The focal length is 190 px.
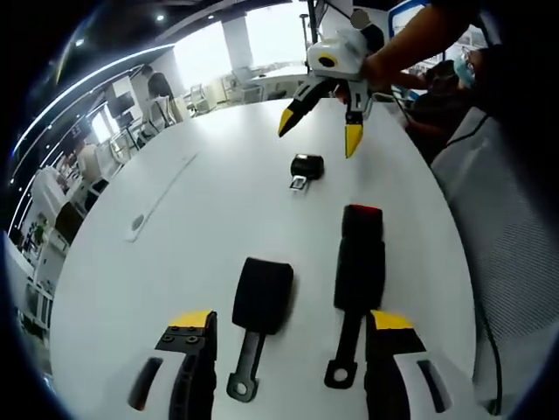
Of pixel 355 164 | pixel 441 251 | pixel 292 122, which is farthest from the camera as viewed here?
pixel 355 164

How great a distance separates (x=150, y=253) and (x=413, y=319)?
39.0 centimetres

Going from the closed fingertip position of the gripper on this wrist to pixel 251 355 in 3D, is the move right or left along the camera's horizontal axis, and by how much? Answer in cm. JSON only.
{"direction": "left", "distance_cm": 4.0}

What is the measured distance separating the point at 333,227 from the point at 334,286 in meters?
0.09

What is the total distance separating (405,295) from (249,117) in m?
0.63

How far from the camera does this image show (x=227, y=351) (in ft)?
0.51

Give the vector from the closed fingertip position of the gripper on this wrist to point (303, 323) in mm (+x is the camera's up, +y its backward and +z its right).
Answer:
(-43, -54, 12)

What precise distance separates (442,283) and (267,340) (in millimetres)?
216

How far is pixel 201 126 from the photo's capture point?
23.35 inches

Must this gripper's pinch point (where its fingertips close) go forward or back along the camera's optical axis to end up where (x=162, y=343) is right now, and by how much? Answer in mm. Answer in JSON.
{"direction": "back", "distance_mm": 56}

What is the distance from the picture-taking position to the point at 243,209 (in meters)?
0.28

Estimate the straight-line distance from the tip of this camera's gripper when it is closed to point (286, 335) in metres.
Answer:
0.07

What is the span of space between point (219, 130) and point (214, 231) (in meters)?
0.41

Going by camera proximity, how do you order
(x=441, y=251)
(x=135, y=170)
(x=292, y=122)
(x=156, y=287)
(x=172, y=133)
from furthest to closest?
(x=172, y=133), (x=135, y=170), (x=292, y=122), (x=156, y=287), (x=441, y=251)

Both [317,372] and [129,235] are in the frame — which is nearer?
[317,372]

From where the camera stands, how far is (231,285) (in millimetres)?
204

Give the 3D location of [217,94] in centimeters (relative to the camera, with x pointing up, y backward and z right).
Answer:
(277.2, -308.1, -153.2)

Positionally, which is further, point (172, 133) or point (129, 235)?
point (172, 133)

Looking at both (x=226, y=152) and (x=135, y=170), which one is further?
(x=135, y=170)

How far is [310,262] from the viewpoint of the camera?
8.27 inches

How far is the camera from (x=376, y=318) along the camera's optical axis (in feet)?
0.28

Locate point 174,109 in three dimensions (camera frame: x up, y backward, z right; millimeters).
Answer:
(1957, -2300, -1962)

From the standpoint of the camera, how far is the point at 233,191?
12.09 inches

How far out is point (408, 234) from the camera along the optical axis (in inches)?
8.24

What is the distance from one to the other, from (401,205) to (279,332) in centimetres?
23.7

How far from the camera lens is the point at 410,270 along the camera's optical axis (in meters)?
0.18

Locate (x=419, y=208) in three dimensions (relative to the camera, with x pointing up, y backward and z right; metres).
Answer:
(0.022, -0.230, 0.201)
